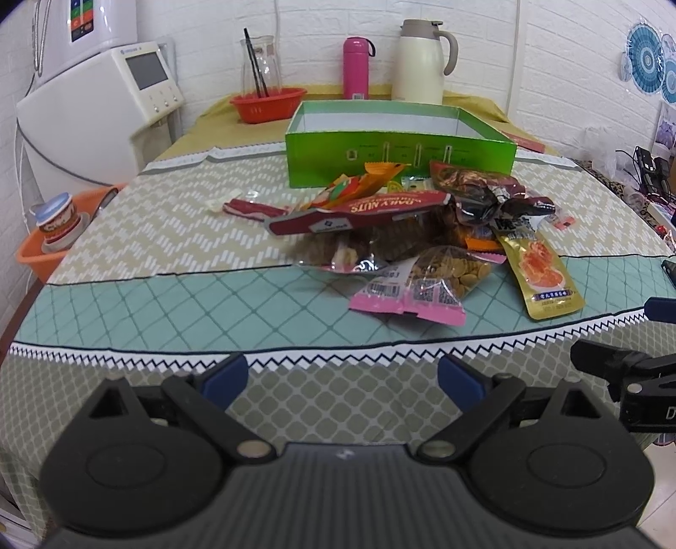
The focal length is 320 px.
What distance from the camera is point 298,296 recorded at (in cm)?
22.8

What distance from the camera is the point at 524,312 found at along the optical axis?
0.707 ft

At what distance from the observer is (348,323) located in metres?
0.21

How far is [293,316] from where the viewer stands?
8.45 inches

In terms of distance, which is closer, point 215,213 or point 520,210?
point 520,210

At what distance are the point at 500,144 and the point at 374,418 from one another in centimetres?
33.3

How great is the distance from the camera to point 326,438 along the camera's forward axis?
0.15 meters

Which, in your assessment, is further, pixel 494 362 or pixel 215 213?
pixel 215 213

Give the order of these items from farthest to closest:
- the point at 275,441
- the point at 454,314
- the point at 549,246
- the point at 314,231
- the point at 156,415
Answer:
the point at 549,246 → the point at 314,231 → the point at 454,314 → the point at 275,441 → the point at 156,415

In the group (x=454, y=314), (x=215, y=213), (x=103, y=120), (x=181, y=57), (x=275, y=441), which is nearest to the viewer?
(x=275, y=441)

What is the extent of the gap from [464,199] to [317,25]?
27.93 inches

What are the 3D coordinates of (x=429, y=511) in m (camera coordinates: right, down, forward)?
(0.014, 0.039, 0.042)

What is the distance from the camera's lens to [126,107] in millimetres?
478

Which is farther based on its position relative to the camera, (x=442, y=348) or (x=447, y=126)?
(x=447, y=126)

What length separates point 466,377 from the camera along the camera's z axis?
10.7cm

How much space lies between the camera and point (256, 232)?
0.29 m

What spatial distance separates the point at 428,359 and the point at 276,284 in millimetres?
125

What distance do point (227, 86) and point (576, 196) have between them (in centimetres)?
84.3

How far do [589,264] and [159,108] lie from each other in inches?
33.40

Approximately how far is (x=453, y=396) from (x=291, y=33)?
0.86 meters

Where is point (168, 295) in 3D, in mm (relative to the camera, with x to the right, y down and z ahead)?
(-147, 12, 227)

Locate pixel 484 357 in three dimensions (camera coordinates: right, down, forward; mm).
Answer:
(88, 50, 187)

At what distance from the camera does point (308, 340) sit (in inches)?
7.84
